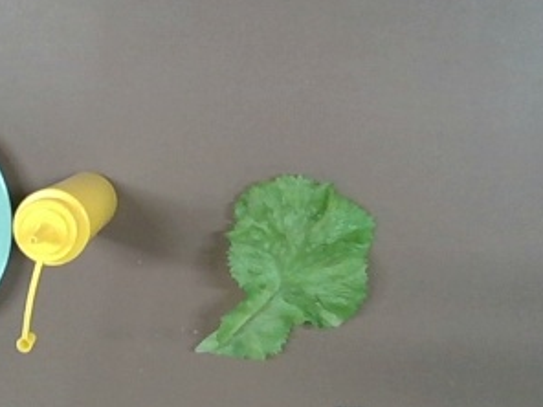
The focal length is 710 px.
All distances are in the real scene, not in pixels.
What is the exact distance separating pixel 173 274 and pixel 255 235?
7.5 cm

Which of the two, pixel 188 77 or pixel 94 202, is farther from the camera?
pixel 188 77

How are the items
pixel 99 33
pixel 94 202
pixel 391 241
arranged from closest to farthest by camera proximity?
pixel 94 202
pixel 99 33
pixel 391 241

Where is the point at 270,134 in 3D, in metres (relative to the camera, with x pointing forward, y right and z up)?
(0.563, -0.002, 0.055)

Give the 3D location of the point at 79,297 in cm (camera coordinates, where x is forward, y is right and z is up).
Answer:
(57.3, -15.7, -7.8)

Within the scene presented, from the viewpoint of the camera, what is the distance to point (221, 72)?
0.554m

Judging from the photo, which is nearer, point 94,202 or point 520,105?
point 94,202

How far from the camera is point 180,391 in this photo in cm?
58.9

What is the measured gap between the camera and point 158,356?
584mm

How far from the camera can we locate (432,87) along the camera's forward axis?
565 mm

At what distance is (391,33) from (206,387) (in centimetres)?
32.0

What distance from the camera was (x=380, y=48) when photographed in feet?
1.832

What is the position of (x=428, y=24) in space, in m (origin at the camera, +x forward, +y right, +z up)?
(0.558, 0.119, 0.138)

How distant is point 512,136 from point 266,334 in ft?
0.805

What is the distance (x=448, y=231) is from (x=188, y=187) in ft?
0.681

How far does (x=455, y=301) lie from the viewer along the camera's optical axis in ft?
1.937

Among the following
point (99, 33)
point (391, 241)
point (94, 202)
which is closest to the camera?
point (94, 202)

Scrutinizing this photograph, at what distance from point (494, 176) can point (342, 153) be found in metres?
0.119

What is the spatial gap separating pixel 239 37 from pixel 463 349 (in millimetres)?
305

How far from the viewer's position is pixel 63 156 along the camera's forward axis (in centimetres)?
55.6

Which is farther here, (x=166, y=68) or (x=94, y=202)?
(x=166, y=68)

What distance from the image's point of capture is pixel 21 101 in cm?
54.7

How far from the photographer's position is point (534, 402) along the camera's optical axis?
60.5cm
